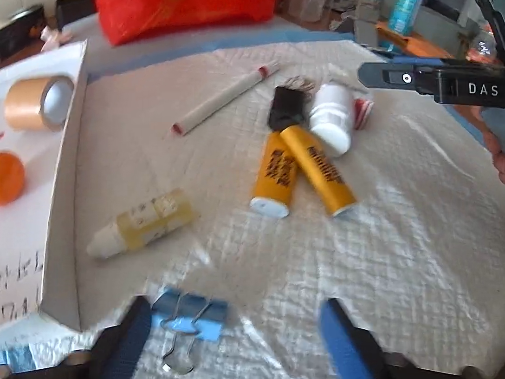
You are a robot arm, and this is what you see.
<question>The small yellow bottle less wide than 1 centimetre?
A. Yes
B. No</question>
<answer>B</answer>
<question>I'm trying to figure out if the white stick or the small yellow bottle is closer to the camera. Which?
A. the small yellow bottle
B. the white stick</question>
<answer>A</answer>
<question>distance between the white tray at (68, 188) and the tape roll at (40, 103)?
A. 8.4 centimetres
B. 12.6 centimetres</question>
<answer>A</answer>
<question>Depth-wise, which is further back, the tape roll or the blue binder clip?
A. the blue binder clip
B. the tape roll</question>
<answer>B</answer>
